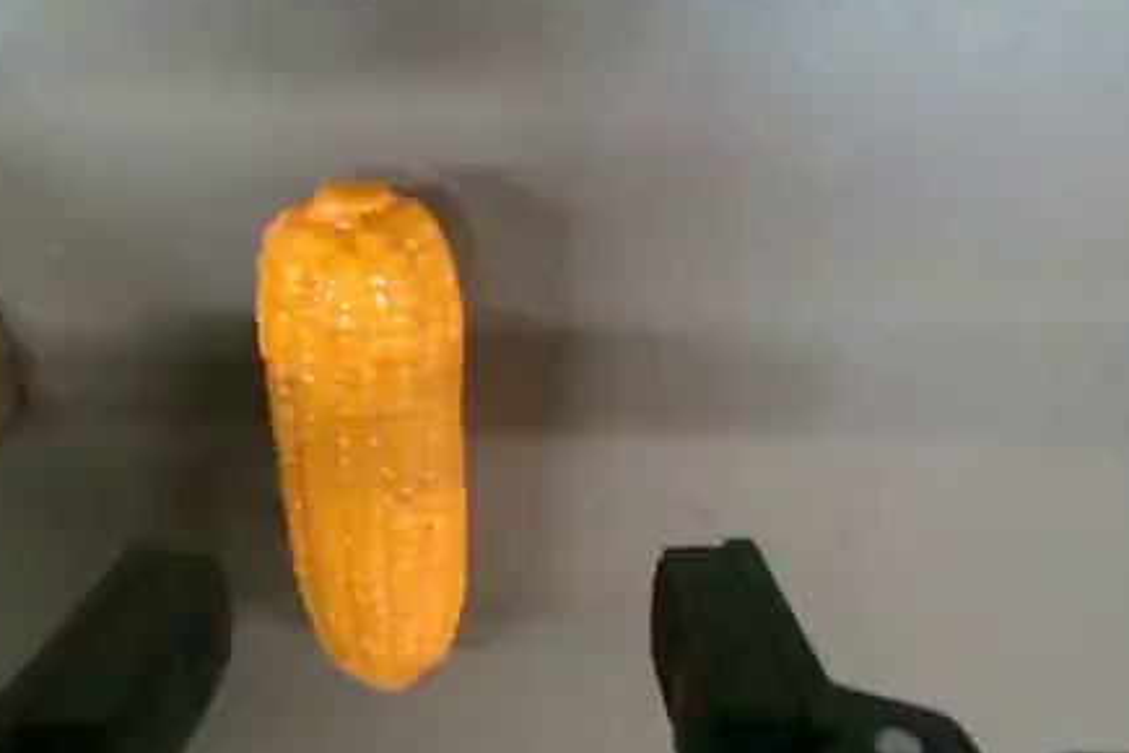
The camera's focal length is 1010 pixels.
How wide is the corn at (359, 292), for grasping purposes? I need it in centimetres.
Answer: 4.2cm
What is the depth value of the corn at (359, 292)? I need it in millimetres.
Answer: 208mm
